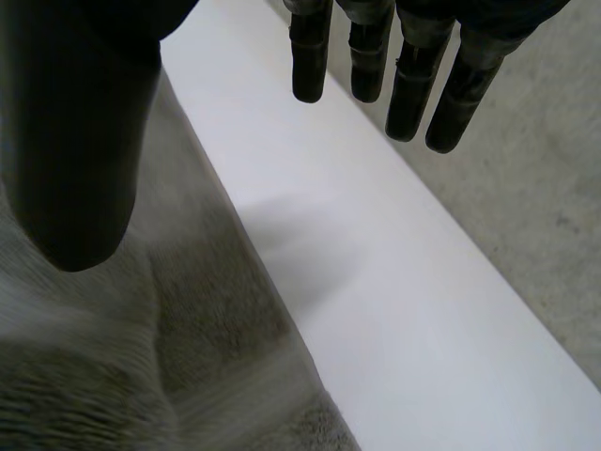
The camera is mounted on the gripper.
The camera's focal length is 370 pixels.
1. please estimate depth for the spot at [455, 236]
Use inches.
Depth: 20.0 inches.
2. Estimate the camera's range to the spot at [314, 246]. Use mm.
The spot at [314, 246] sits about 311 millimeters away.
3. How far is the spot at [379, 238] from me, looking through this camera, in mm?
The camera is 380 millimeters from the spot at [379, 238].
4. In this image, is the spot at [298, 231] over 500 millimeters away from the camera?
no
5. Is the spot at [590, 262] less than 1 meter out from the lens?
yes
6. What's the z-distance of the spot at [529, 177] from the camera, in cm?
Around 48.5 centimeters.
